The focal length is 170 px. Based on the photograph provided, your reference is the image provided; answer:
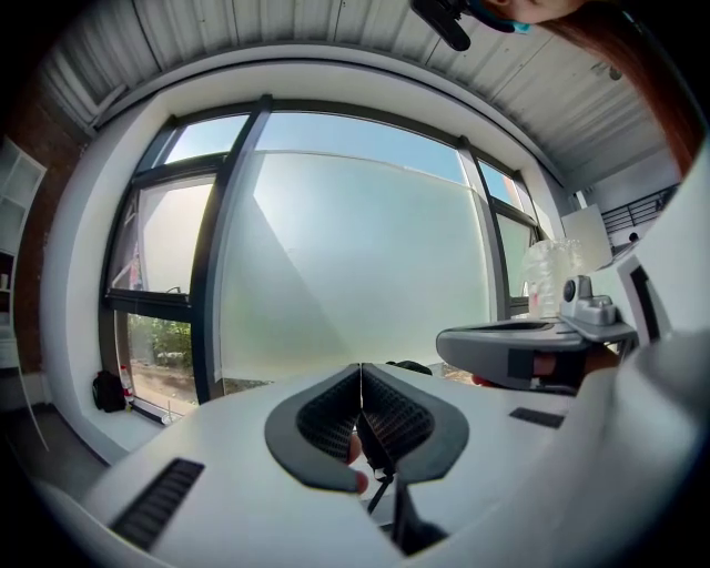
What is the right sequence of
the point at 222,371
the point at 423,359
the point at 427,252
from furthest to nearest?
the point at 427,252
the point at 423,359
the point at 222,371

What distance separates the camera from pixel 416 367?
56.5cm

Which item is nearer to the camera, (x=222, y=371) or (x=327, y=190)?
(x=222, y=371)

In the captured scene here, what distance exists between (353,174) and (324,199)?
24.6 centimetres

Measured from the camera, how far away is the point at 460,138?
1.08m

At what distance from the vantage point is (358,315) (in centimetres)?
77.7

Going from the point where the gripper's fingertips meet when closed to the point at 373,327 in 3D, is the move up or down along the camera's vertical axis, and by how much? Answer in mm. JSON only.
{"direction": "down", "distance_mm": 170}

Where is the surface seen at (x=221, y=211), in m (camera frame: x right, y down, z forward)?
(-0.626, -0.324, 0.617)

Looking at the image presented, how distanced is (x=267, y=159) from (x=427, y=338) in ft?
4.49

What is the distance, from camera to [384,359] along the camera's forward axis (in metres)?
0.77

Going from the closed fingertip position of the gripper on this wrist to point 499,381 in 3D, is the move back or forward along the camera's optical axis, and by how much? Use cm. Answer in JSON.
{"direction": "back", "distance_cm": 3.4}

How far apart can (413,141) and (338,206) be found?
2.990ft

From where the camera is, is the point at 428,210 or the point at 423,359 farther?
the point at 428,210

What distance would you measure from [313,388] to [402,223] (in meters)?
0.95

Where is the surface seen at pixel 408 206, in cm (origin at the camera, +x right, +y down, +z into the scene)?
(30.6, -44.1, 92.2)

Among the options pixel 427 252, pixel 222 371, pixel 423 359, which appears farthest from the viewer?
pixel 427 252

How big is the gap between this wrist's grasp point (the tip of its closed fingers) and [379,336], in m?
0.71

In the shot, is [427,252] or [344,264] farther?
[427,252]

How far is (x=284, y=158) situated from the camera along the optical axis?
80.8 cm

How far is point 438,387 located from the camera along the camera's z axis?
0.06m

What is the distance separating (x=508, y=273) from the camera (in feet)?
3.39

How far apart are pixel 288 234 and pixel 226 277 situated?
36.4 cm

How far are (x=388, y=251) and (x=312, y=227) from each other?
0.40m

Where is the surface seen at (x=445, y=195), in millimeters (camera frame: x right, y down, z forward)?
(608, -590, 1005)

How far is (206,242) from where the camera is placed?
1.881 feet

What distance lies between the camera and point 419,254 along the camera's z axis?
0.89 metres

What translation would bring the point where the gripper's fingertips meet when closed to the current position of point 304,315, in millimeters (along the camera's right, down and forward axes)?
(-244, 101, 617)
